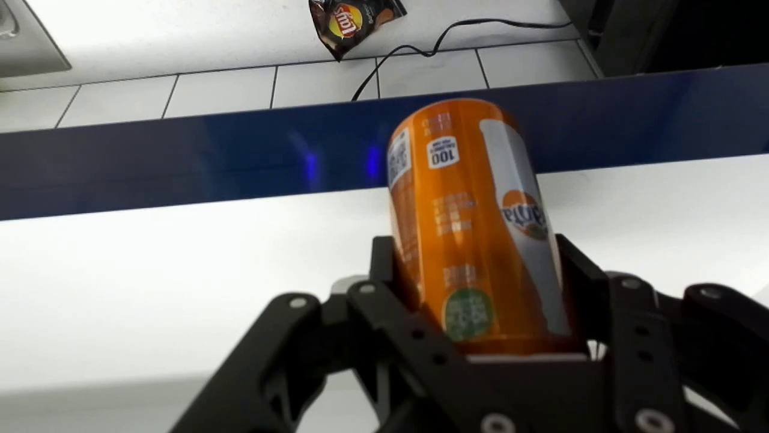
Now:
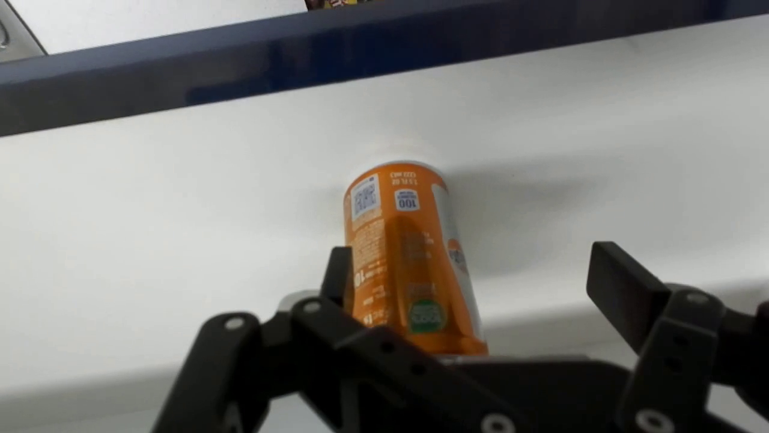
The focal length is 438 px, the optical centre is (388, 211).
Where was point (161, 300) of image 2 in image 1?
[174, 329]
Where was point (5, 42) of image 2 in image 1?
[15, 30]
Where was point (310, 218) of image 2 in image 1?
[310, 278]
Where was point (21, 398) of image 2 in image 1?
[39, 395]
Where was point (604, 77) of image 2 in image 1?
[560, 195]
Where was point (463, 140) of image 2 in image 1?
hidden
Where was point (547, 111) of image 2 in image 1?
hidden
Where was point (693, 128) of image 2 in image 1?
[634, 231]
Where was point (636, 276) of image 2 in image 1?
on the gripper
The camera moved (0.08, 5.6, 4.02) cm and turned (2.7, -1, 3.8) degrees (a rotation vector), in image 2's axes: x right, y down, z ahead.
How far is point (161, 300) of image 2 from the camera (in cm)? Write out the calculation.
Match in image 1: (174, 329)
Lens distortion: small
Corrected for the turn = (174, 329) rotated by (-2.7, 1, -3.8) degrees = (189, 364)
Parallax in y = 364 - 300 = 64 px
Pixels from centre = 364 - 211 = 153 px
Depth = (focal length * move down - pixels from centre * move ahead) / parallax = (438 * 5.6 - 153 * 4.02) / 64 = (2452.8 - 615.06) / 64 = 1837.74 / 64 = 28.7 cm
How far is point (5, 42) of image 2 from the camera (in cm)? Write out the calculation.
Match in image 1: (15, 30)
Lens distortion: small
Corrected for the turn = (15, 30) rotated by (-2.7, 1, -3.8) degrees = (24, 80)
Parallax in y = 80 - 42 = 38 px
Pixels from centre = 80 - 211 = -131 px
Depth = (focal length * move down - pixels from centre * move ahead) / parallax = (438 * 5.6 - (-131) * 4.02) / 38 = (2452.8 - (-526.62)) / 38 = 2979.42 / 38 = 78.4 cm
